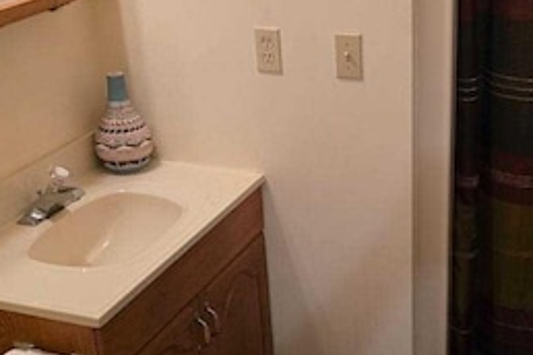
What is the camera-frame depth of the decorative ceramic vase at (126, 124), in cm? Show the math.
Edges: (108, 74), (131, 173)
Actual size across the line of sight ≈ 26.4 cm
Apparent size = √((131 − 108)² + (173 − 74)²) = 102 px
Focal length ≈ 840 px
Depth = focal length × actual size / apparent size = 840 × 26.4 / 102 = 217.4 cm
